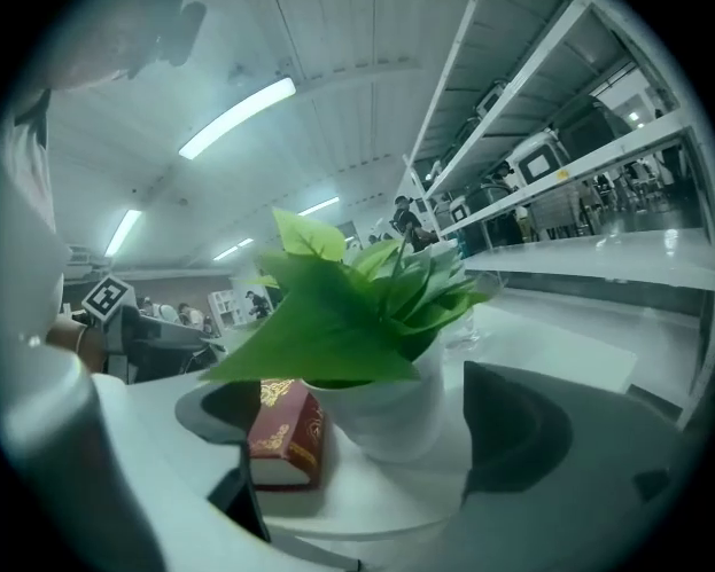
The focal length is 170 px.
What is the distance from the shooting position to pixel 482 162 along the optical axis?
1.03m

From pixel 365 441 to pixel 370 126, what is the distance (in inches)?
121.13

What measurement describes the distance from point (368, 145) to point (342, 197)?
1.77 metres

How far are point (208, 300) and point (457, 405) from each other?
564.9 centimetres

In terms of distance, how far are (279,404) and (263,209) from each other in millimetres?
3880

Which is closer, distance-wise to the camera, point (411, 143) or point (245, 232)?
point (411, 143)

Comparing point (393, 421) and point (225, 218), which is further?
point (225, 218)

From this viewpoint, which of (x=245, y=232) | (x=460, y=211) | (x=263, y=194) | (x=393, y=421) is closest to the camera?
(x=393, y=421)

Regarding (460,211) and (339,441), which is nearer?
(339,441)

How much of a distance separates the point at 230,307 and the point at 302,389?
5.60m

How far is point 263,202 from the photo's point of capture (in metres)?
2.90

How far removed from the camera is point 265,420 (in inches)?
5.22

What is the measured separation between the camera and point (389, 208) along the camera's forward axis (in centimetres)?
478.3

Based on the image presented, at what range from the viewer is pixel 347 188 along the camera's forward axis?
3691mm

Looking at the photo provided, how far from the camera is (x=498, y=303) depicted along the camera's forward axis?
4.583 ft

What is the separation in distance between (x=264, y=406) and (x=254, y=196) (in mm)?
3453

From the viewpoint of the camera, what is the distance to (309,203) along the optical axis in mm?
3715

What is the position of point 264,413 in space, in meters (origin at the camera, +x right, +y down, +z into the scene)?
(-0.096, 0.133, 0.144)

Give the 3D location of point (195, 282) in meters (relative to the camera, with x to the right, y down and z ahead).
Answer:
(-4.356, -0.068, 3.651)

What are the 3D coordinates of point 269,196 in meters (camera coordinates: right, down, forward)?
(-1.653, -1.671, 2.807)

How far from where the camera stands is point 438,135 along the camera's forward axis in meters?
1.17

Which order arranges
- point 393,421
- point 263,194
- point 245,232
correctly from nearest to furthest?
1. point 393,421
2. point 263,194
3. point 245,232

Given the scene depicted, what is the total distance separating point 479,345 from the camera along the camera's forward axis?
0.668ft
